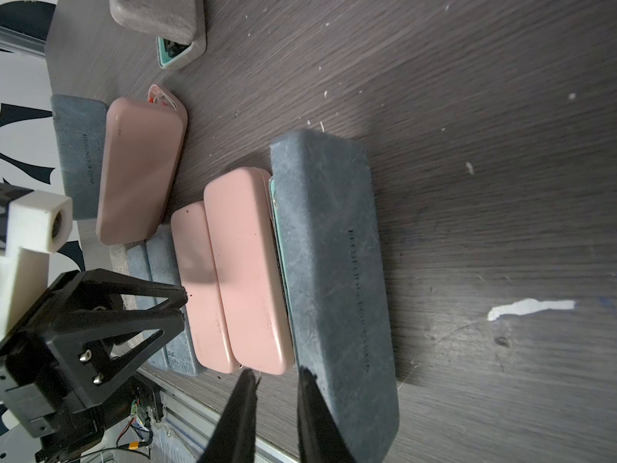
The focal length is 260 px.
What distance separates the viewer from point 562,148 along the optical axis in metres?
0.127

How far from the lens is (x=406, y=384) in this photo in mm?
181

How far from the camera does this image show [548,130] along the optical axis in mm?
128

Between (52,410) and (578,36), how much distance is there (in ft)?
1.069

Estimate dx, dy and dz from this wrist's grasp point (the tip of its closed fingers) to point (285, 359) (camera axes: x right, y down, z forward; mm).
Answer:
(-11, 43, 110)

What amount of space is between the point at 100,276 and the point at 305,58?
23.1cm

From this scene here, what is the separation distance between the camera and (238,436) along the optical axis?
6.3 centimetres

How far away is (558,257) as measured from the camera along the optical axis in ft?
0.433

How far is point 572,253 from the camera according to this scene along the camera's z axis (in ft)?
0.423

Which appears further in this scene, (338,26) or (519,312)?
(338,26)

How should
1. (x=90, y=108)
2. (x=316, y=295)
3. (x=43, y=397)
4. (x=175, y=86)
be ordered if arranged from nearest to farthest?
(x=316, y=295) < (x=43, y=397) < (x=175, y=86) < (x=90, y=108)

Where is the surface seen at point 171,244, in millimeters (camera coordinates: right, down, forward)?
(-156, 14, 279)

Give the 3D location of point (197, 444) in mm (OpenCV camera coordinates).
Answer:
(-162, 288, 360)

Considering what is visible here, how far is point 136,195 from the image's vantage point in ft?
0.863

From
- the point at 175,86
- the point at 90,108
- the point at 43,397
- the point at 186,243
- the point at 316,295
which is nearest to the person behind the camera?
the point at 316,295

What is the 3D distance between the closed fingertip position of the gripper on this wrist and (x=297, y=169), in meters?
0.077

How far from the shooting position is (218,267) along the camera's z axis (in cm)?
23.7

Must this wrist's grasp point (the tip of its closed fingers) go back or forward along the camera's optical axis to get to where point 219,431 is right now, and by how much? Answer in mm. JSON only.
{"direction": "back", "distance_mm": 31}

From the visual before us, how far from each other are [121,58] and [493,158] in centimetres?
49.7

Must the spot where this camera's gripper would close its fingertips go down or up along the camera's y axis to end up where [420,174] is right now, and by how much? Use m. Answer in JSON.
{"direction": "up", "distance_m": 0.082}

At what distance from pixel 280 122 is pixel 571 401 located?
0.232 metres

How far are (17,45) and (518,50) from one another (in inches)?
38.92

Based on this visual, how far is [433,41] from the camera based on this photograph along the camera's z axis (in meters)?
0.148

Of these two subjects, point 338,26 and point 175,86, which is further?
point 175,86

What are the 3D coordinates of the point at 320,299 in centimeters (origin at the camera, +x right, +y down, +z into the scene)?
(0.4, 2.7, 11.1)

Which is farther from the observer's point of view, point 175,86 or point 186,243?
point 175,86

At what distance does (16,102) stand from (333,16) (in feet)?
2.779
